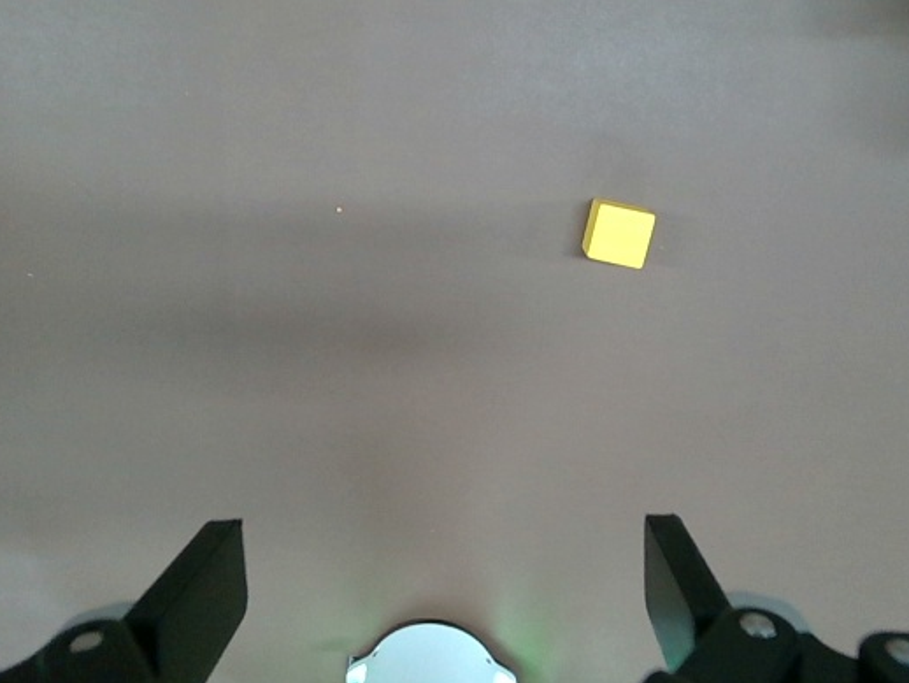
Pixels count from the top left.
check: width of the block < 9 cm?
A: Yes
B: No
A

